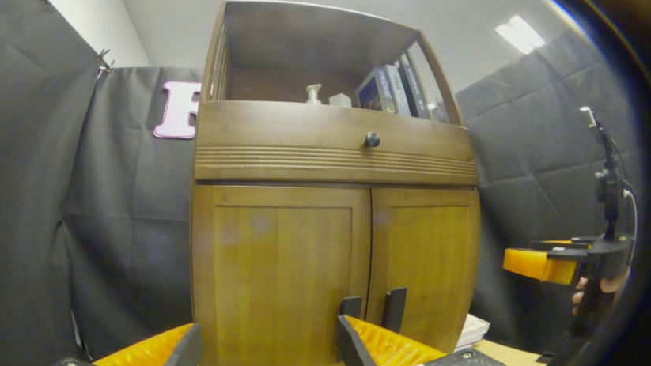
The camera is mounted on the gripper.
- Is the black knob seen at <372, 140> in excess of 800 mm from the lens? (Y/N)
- N
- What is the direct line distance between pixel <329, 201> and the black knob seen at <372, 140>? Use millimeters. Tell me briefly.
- I get 140 mm.
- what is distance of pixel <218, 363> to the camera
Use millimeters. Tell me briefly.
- Around 293 mm.
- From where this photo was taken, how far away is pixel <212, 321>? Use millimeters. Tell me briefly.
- It's about 304 mm away.
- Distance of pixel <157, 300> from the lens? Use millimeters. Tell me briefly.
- It's roughly 657 mm from the lens.
